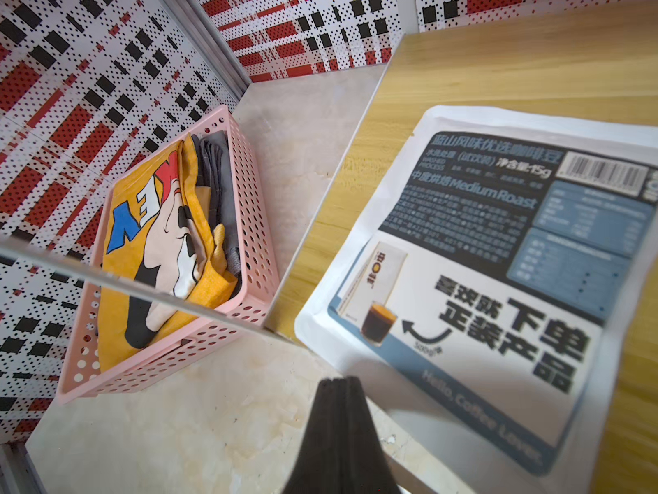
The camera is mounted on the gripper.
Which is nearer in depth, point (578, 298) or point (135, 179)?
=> Point (578, 298).
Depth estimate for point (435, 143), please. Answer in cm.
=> 13cm.
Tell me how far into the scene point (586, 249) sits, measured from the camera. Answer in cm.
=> 8cm.
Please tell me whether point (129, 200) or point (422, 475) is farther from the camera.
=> Point (129, 200).
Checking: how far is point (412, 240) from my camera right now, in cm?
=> 11cm.
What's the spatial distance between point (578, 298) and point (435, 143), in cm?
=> 8cm.
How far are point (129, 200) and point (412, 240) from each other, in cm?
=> 46cm.
